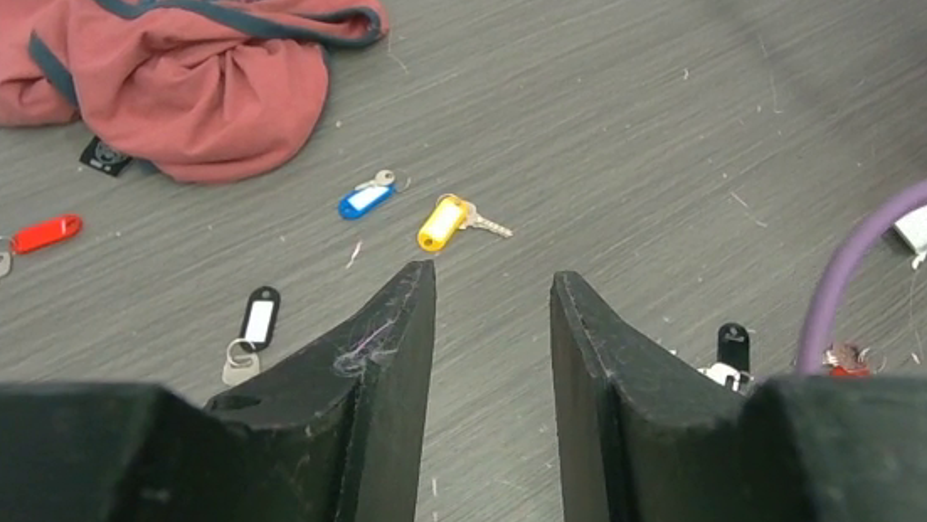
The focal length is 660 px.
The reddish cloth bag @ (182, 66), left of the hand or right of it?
left
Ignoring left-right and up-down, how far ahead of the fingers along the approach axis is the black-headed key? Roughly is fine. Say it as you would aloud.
fifteen centimetres
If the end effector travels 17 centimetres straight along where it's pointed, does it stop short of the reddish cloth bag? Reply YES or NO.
YES
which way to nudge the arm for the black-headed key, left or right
left
